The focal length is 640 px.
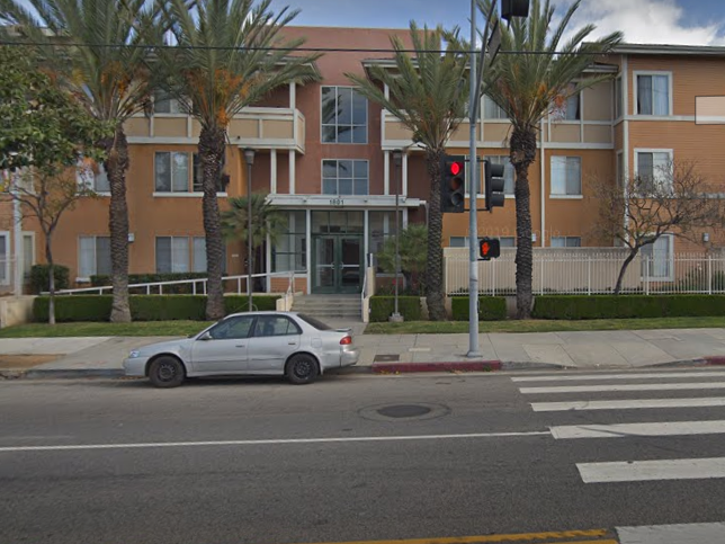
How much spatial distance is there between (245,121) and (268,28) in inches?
216

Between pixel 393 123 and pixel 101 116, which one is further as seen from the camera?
pixel 393 123

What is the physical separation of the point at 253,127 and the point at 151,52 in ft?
19.7

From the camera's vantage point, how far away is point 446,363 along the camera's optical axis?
13.2 meters

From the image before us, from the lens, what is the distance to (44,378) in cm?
1274

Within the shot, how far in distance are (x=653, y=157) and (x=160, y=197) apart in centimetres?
1906

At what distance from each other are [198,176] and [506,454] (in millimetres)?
20160

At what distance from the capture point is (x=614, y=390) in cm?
1011

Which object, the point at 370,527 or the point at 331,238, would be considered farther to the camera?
the point at 331,238

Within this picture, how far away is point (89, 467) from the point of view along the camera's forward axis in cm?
648

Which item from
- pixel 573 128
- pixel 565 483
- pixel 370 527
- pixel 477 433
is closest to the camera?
pixel 370 527

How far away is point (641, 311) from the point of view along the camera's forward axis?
20.3m

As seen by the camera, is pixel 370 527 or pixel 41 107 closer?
pixel 370 527

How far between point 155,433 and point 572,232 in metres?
21.7

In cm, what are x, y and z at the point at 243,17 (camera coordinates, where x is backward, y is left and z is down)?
(-1843, 349, -745)

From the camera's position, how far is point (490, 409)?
8.96 m

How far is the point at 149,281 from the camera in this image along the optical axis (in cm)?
2355

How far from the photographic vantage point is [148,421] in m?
8.61

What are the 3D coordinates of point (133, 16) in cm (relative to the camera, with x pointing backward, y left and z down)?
(-1844, 678, -755)

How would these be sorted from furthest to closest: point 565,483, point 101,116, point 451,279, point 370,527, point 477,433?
1. point 451,279
2. point 101,116
3. point 477,433
4. point 565,483
5. point 370,527

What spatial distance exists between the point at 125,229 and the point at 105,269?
5127 mm

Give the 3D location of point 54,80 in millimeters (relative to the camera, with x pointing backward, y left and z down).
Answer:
(-17128, 8486, -5273)

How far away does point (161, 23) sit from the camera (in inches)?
726
